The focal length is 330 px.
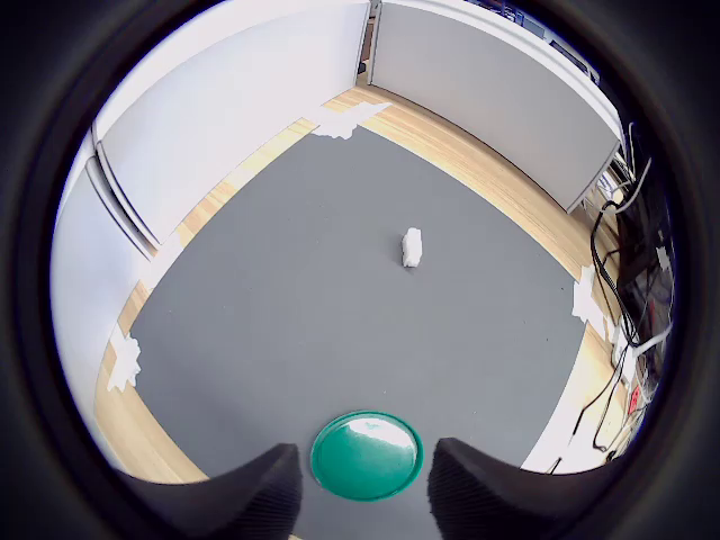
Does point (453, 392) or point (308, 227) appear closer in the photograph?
point (453, 392)

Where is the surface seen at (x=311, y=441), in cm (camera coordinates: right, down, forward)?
(-4.0, 12.5, 21.1)

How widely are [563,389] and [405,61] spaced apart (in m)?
0.434

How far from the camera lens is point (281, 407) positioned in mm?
219

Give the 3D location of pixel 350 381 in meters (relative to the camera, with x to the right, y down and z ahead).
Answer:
(-0.010, 0.078, 0.232)

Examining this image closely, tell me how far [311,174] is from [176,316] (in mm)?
193

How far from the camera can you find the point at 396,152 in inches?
12.74

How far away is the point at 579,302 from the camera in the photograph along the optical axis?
0.274m

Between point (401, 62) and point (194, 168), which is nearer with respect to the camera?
point (194, 168)

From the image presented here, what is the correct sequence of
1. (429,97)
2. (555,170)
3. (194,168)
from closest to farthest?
(194,168), (555,170), (429,97)

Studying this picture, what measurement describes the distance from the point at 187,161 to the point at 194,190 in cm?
4.4

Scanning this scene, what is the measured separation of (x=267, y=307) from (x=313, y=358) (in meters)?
0.056

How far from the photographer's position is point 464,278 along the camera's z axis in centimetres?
27.2

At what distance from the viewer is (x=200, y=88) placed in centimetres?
17.1

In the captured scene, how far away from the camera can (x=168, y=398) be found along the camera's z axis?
0.676 ft

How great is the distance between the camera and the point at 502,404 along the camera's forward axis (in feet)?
0.753

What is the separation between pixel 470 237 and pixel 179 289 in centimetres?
28.0

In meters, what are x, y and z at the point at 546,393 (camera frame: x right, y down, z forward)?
(0.178, 0.112, 0.234)

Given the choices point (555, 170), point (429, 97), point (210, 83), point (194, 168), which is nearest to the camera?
point (210, 83)

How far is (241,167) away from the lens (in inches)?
11.93

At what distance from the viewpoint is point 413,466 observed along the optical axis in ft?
0.670

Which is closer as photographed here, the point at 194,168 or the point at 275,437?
the point at 275,437

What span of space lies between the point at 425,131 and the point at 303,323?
26.8 cm
